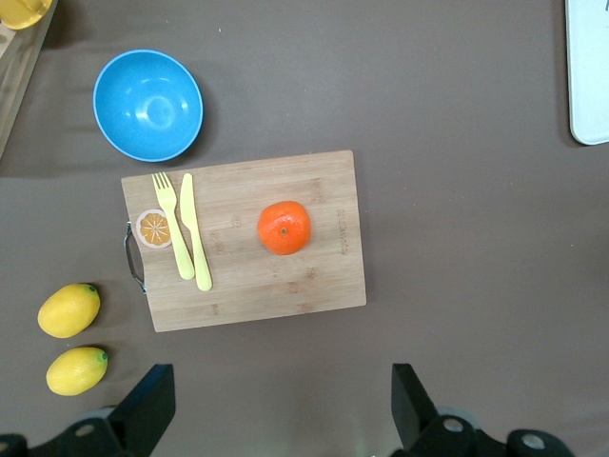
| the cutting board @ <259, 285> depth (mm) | 555 |
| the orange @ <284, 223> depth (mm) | 482 |
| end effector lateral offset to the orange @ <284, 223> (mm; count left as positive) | 21 |
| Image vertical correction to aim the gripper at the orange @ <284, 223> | up |
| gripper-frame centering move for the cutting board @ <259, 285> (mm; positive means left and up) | (63, -51) |
